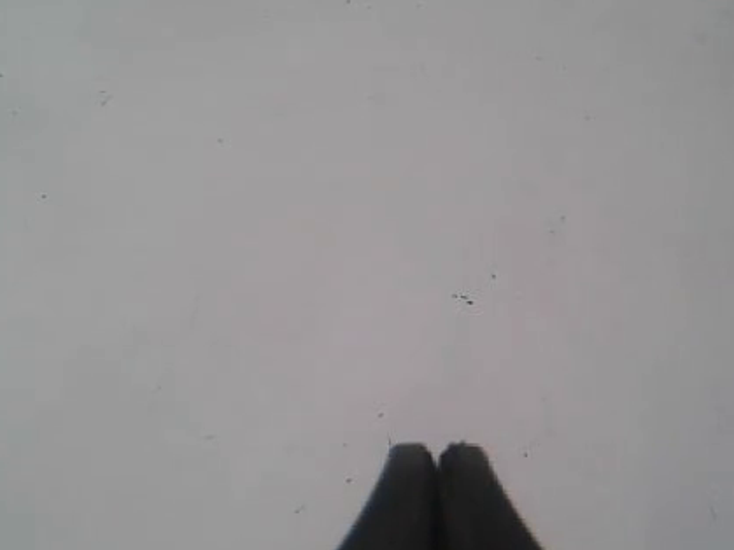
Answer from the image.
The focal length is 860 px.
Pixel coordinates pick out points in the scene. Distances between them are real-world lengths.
Q: How far apart, point to point, are point <423, 543> and point <316, 200>? Reply in plain English.
A: Somewhere around 0.270 meters.
Q: Let me check the distance from point <389, 298> to point <589, 459>. Reply in plain English.
A: About 0.093 meters.
Q: Which lies at the greater depth: point <423, 543> or point <550, 449>? Reply in plain English.
A: That would be point <550, 449>.
Q: I want to know how far point <549, 46> is from point <550, 449>. Reply in plain English.
A: Estimated: 0.230 meters.
Q: Which is nearer to the camera, would you say: point <389, 298> or point <549, 46>? Reply in plain English.
A: It's point <389, 298>.
Q: Estimate how far from the lens point <37, 536> is. Reply in plain English.
A: The camera is 0.255 meters from point <37, 536>.
Q: Work out how far point <316, 200> is from the camera's viewpoint. Reply in plain English.
A: Around 0.351 meters.
